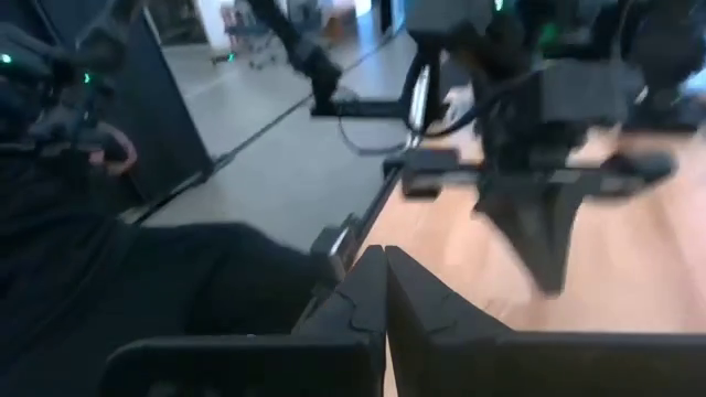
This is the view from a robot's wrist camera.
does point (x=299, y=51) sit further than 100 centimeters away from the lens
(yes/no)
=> no
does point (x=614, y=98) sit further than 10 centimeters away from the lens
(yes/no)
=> yes
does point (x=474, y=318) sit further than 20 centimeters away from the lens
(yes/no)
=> no
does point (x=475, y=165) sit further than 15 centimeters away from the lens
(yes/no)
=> yes
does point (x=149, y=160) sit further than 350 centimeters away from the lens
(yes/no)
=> no
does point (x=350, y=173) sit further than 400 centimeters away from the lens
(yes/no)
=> no
